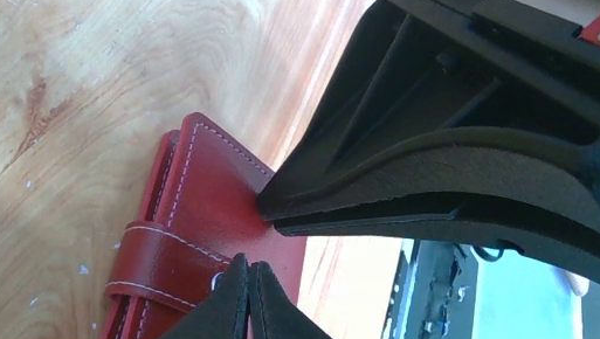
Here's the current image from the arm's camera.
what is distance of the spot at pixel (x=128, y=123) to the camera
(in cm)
That's 16.0 cm.
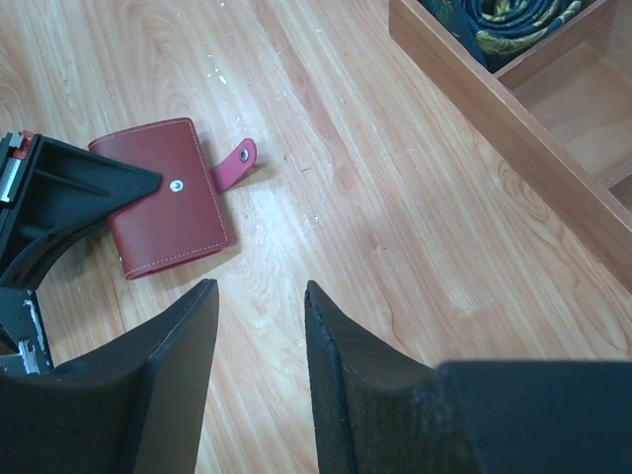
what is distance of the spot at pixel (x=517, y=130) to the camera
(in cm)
That's 25.6 cm.
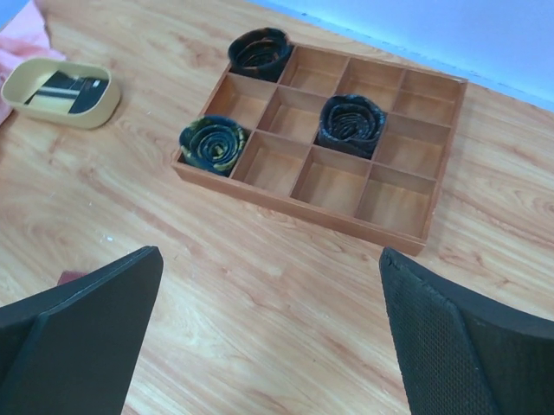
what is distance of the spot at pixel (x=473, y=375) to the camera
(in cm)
That's 7.6 cm.
